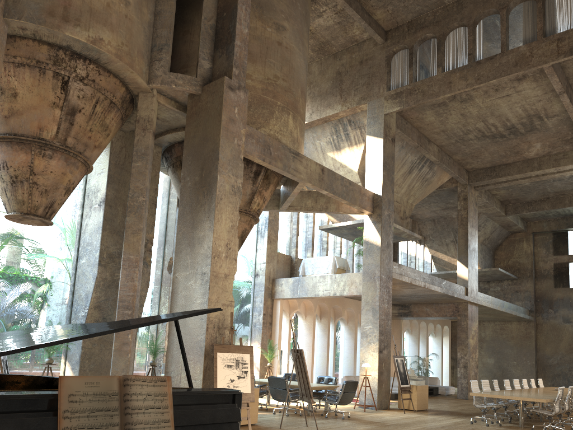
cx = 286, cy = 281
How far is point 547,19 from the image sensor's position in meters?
12.6

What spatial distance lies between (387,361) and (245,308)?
161 feet

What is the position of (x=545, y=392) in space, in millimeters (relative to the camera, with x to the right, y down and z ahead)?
(7017, 2992, 13304)

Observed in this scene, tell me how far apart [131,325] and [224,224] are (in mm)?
7228

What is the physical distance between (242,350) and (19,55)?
20.1 ft

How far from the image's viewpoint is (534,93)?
570 inches

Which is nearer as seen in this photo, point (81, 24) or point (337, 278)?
point (81, 24)

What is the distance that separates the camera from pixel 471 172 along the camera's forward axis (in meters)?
20.5

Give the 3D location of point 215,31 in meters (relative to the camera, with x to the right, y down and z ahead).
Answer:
(-1.42, -5.00, 9.85)

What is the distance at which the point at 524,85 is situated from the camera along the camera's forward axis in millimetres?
14071

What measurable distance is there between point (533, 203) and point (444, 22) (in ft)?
42.2

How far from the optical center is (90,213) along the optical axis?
37.3 feet

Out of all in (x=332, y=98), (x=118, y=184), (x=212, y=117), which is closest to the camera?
(x=212, y=117)

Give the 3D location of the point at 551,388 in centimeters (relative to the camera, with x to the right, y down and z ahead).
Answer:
(836, 338, 1551)

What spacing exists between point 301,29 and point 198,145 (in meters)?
5.53

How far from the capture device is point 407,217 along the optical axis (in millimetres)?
19884

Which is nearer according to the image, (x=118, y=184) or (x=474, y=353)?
(x=118, y=184)

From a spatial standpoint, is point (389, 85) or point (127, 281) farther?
point (389, 85)

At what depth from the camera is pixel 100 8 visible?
8.32 meters

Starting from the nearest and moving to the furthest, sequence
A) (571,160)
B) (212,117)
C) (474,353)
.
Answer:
(212,117), (571,160), (474,353)

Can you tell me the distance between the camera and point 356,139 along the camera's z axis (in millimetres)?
16609

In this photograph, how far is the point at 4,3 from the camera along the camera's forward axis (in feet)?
25.0

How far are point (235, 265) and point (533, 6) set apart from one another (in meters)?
10.7
